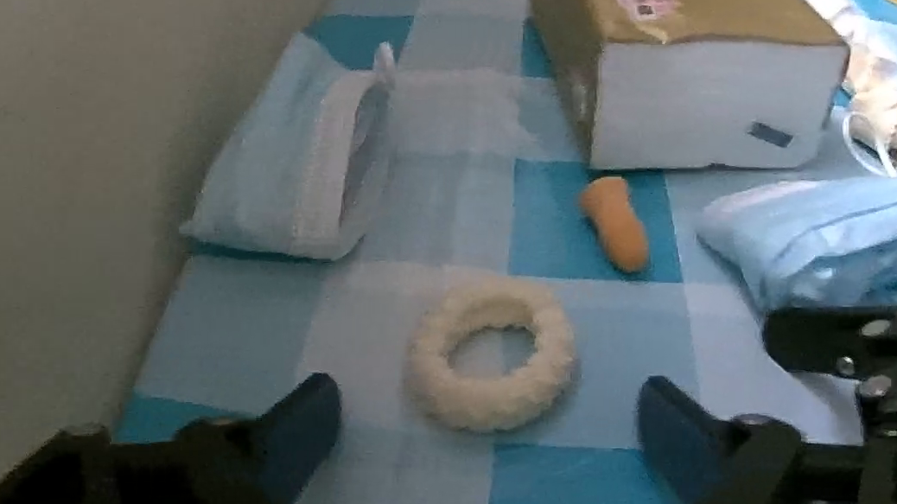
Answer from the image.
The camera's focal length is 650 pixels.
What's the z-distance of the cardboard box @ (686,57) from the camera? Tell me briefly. 7.5 in, roughly.
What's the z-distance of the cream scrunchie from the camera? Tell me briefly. 6.0 in, roughly.
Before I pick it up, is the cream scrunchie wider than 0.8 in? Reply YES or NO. YES
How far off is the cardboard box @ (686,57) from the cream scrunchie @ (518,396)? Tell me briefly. Close to 4.5 in.
